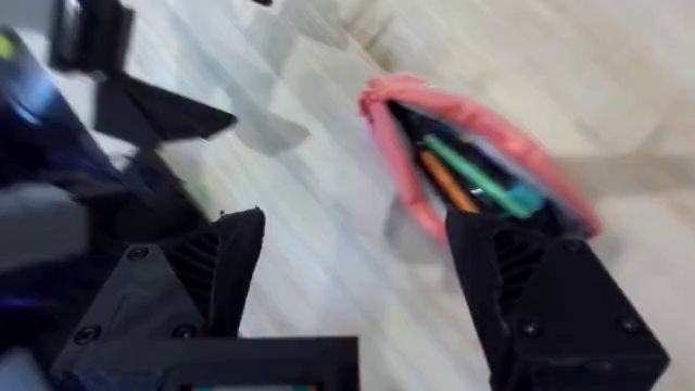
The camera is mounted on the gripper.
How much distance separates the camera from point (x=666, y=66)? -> roughly 334 mm
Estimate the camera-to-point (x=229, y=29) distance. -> roughly 483 mm
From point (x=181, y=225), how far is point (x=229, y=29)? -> roughly 244 mm
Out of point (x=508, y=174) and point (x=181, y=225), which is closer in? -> point (x=508, y=174)
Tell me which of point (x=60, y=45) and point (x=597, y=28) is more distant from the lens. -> point (x=597, y=28)
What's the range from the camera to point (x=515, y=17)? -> roughly 373 mm
